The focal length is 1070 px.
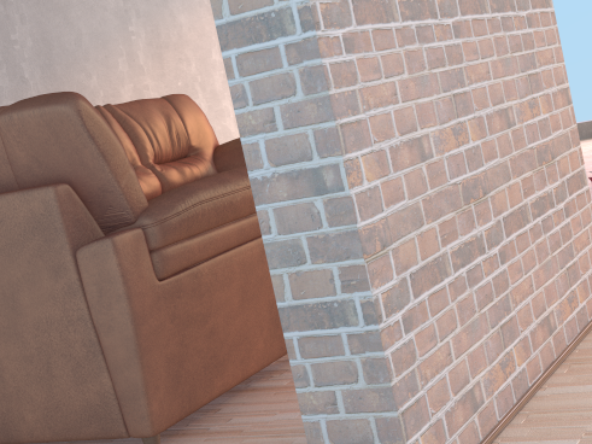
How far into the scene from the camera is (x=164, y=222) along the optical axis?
2690mm

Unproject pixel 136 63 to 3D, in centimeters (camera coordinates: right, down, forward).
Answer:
(-105, -105, 716)

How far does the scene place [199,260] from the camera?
9.26 feet

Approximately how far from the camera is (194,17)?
7760 millimetres

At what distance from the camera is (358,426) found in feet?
6.39

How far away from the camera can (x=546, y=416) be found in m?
2.30

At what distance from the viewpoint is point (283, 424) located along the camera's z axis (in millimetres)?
2700

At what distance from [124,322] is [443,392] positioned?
0.88 meters

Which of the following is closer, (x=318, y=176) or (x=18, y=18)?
(x=318, y=176)

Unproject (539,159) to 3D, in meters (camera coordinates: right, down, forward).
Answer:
(0.63, -0.16, 2.73)

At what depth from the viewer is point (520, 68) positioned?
8.84 feet

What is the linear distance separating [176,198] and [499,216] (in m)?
0.84

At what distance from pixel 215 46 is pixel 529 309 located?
5.72 meters

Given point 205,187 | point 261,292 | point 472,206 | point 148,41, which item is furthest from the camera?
point 148,41

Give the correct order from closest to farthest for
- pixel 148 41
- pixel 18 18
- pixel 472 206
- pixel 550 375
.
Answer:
pixel 472 206, pixel 550 375, pixel 18 18, pixel 148 41

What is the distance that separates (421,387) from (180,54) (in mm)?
5856

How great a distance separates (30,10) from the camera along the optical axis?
6402 millimetres

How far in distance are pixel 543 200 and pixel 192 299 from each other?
0.94 m

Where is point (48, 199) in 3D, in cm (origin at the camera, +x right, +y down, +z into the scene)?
(-59, -6, 261)

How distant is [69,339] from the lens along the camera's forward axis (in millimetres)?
2699

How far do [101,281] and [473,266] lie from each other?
2.95ft

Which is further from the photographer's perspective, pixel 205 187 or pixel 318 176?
pixel 205 187

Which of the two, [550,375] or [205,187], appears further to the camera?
[205,187]
